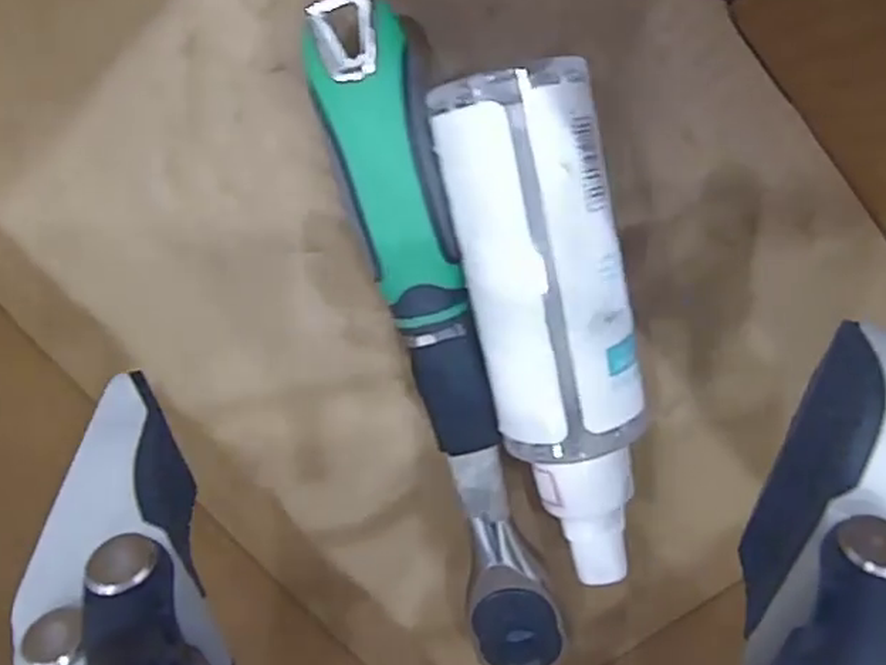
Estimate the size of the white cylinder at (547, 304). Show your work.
Real size ~ 13.9 cm
Endpoints: (503, 71), (600, 583)
Size in the image = sqrt((600 - 503)**2 + (583 - 71)**2) = 521 px
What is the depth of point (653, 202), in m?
0.20
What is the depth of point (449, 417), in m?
0.20
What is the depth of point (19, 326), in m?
0.22
